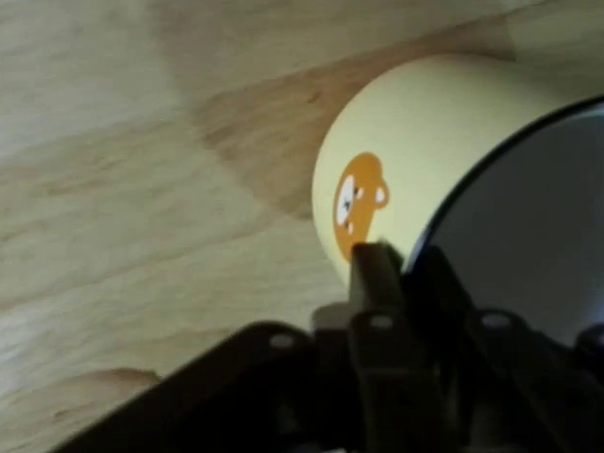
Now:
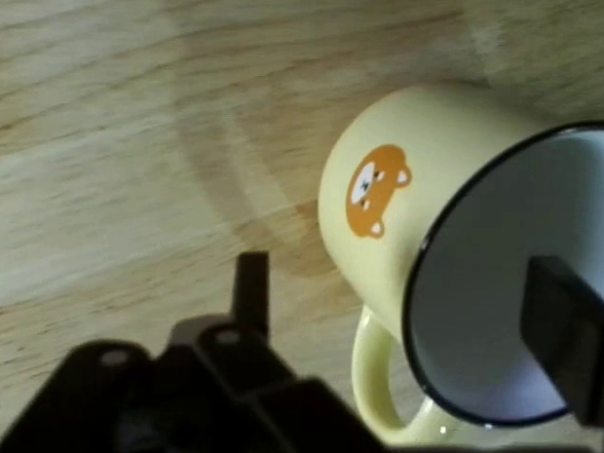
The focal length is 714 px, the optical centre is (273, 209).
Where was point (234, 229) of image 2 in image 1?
[206, 101]
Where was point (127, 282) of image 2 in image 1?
[75, 159]
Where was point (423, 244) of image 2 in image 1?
moved
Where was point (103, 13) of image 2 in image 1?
out of view
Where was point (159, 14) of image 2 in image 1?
out of view
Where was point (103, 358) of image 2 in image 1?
on the gripper
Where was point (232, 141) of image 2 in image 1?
out of view
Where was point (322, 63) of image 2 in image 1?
out of view
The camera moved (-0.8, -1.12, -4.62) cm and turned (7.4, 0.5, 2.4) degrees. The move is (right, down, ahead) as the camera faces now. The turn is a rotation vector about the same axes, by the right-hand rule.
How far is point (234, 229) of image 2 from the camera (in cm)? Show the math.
In image 1: (206, 101)
Lens distortion: small
With the camera's turn undone = (206, 101) rotated by (-7.4, -0.5, -2.4) degrees = (198, 197)
Disparity in x = 198 - 234 = -36 px
Pixels from centre = 198 - 273 = -75 px
Depth = (focal length * move right - pixels from centre * move ahead) / disparity = (714 * (-0.8) - (-75) * (-4.62)) / (-36) = (-571.2 - 346.5) / (-36) = -917.7 / (-36) = 25.5 cm
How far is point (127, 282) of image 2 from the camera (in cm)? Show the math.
In image 1: (75, 159)
Lens distortion: small
With the camera's turn undone = (75, 159) rotated by (-7.4, -0.5, -2.4) degrees = (68, 260)
Disparity in x = 68 - 127 = -59 px
Pixels from centre = 68 - 273 = -205 px
Depth = (focal length * move right - pixels from centre * move ahead) / disparity = (714 * (-0.8) - (-205) * (-4.62)) / (-59) = (-571.2 - 947.1) / (-59) = -1518.3 / (-59) = 25.7 cm
